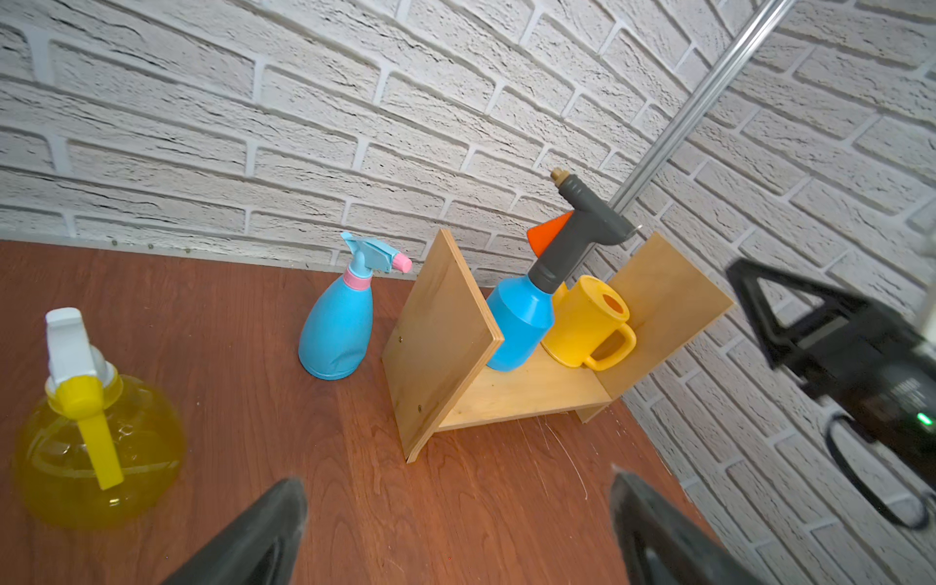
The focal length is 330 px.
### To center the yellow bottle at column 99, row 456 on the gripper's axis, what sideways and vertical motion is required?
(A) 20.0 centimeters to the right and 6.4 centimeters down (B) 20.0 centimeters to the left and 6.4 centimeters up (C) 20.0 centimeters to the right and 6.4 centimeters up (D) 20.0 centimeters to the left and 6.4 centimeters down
D

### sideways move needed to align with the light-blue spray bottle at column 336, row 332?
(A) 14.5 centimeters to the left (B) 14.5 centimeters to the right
A

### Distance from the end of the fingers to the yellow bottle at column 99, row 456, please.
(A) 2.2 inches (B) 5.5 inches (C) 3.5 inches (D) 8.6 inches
D

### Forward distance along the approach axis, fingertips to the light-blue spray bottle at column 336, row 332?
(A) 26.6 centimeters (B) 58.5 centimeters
A

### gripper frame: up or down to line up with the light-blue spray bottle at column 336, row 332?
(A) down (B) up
A

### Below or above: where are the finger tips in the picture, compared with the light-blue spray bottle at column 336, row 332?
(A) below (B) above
A

